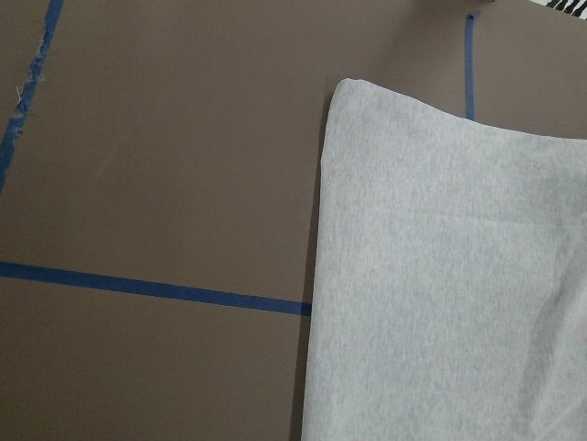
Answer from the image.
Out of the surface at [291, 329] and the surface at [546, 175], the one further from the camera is the surface at [546, 175].
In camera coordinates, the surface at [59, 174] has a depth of 12.6 inches.
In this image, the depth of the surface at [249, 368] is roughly 12.5 inches.
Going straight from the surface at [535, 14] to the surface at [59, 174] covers 21.4 inches.
